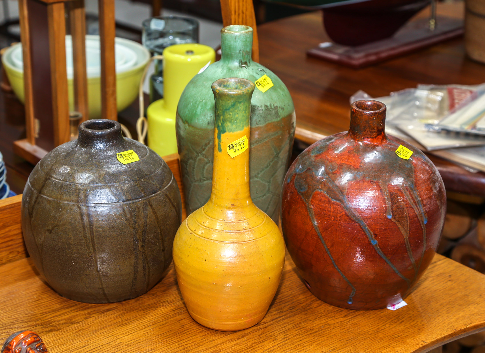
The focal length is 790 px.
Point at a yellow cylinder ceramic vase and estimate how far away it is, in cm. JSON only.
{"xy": [229, 229], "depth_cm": 90.1}
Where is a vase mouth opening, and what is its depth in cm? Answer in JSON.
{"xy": [233, 86], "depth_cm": 88.8}
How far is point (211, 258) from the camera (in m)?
0.89
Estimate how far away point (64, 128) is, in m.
1.27
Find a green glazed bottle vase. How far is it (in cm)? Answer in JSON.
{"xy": [261, 125], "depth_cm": 102.5}
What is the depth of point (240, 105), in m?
0.87
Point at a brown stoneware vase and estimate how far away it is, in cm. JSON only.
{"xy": [361, 214], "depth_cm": 89.7}
